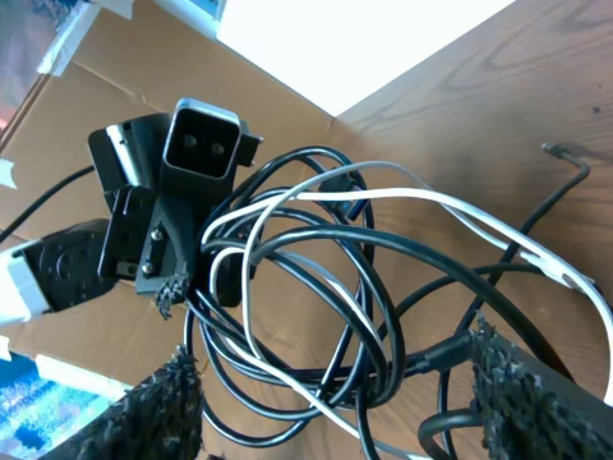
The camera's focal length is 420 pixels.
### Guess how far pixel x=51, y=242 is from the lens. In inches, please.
approx. 12.6 in

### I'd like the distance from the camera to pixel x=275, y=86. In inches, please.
approx. 41.0 in

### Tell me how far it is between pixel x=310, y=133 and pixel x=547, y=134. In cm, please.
approx. 76.4 cm

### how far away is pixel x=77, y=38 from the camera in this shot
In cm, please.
approx. 90.7 cm

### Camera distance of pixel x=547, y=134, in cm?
approx. 35.1 cm

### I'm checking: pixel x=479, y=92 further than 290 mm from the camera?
yes

